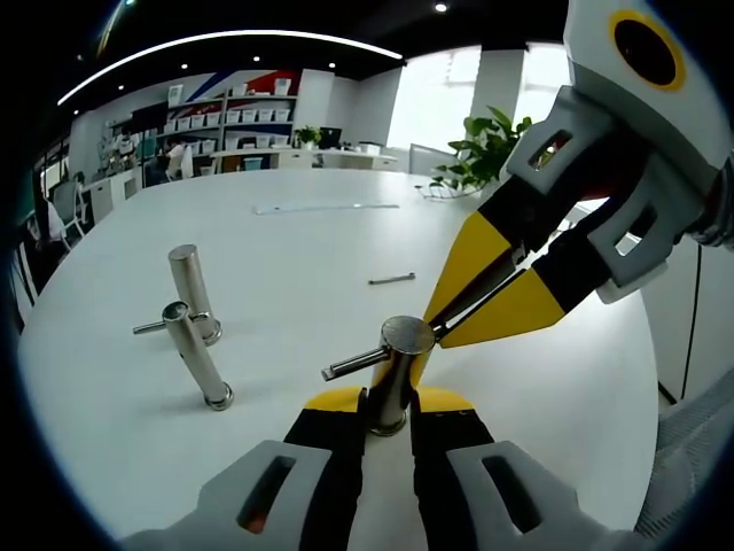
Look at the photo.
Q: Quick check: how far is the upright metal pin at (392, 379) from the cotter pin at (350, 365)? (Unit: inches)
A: ~0.8in
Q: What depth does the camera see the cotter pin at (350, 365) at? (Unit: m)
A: Approximately 0.073m.
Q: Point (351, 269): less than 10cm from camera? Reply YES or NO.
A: NO
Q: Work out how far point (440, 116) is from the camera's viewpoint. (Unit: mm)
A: It's 2828mm away.
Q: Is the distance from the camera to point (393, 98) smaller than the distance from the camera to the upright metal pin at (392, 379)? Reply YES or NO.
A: NO
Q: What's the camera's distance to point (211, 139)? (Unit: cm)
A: About 320.5cm.
